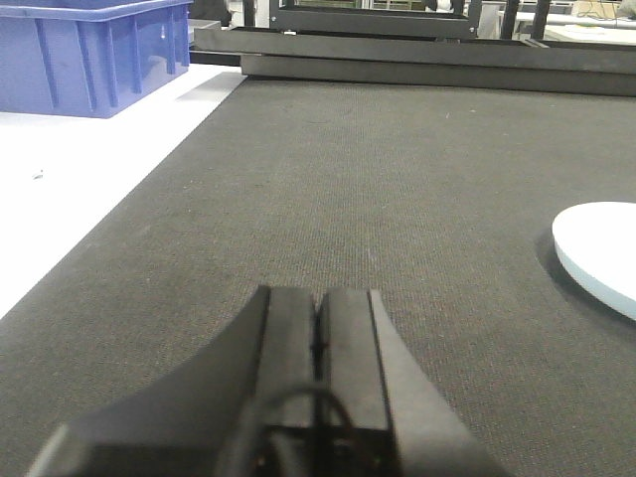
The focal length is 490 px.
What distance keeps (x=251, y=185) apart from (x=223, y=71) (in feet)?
2.685

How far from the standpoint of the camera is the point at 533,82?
975 millimetres

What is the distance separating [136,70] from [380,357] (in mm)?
908

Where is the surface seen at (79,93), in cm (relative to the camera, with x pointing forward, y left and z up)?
(80.0, 36.8, 19.9)

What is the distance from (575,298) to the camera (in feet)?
1.149

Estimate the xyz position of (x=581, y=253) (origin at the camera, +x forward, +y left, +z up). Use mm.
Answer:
(384, -214, -29)

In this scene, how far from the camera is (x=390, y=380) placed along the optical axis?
8.5 cm

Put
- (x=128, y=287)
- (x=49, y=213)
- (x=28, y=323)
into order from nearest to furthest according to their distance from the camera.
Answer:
1. (x=28, y=323)
2. (x=128, y=287)
3. (x=49, y=213)

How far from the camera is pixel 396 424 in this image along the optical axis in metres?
0.073

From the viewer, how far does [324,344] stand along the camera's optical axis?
0.095 metres

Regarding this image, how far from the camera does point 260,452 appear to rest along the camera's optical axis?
0.234ft

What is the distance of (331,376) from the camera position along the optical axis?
3.38 inches

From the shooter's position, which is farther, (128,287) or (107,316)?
(128,287)

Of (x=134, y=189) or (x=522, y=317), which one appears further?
(x=134, y=189)

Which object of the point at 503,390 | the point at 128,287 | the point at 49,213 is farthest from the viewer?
the point at 49,213

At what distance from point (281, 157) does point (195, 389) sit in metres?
0.531

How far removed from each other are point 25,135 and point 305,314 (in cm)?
77.2

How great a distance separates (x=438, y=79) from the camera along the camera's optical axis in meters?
0.990

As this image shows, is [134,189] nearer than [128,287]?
No

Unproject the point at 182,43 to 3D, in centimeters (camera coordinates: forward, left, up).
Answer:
(115.8, 29.1, 40.8)

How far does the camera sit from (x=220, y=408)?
70 millimetres

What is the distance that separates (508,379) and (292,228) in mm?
217

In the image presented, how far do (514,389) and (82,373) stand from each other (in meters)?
0.238
